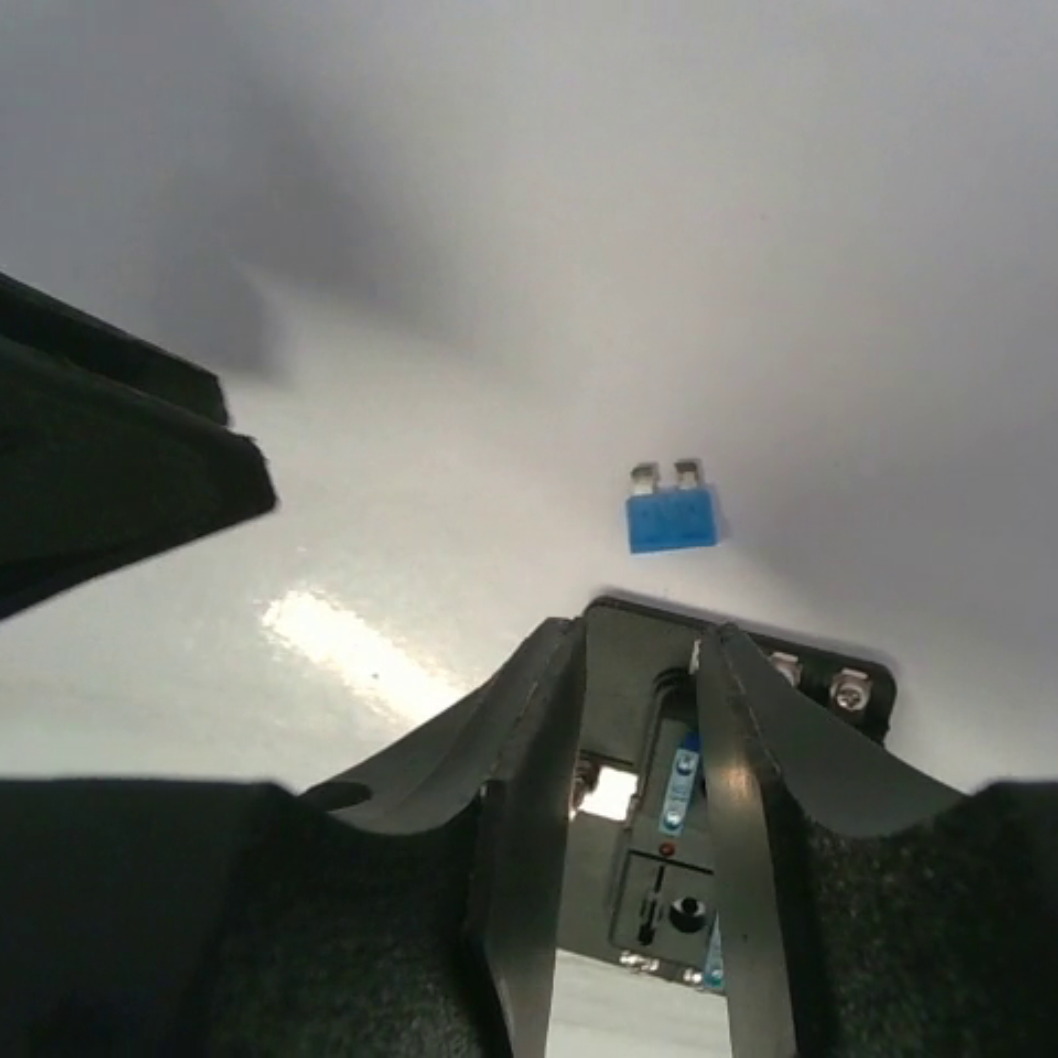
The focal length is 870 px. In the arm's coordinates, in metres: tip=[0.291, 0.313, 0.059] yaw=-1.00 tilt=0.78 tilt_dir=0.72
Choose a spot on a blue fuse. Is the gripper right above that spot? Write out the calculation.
Blue fuse: pixel (666, 519)
Spot straight below the gripper: (662, 591)
Offset right in the image ≈ 0.001 m
Offset up in the image ≈ 0.017 m
Image right, in the arm's axes = (cos(yaw), sin(yaw)) = (cos(-1.00), sin(-1.00)) = (0.540, -0.841)
Image up, in the arm's axes = (-sin(yaw), cos(yaw)) = (0.841, 0.540)
Move = offset right · image right + offset up · image up = 0.001 · (0.540, -0.841) + 0.017 · (0.841, 0.540) = (0.015, 0.008) m
Goal = tip + move = (0.291, 0.313) + (0.015, 0.008) = (0.306, 0.321) m
Length of the move = √(0.015² + 0.008²) = 0.017 m
Lined up (within 0.02 m)? 0.017 < 0.02, so yes
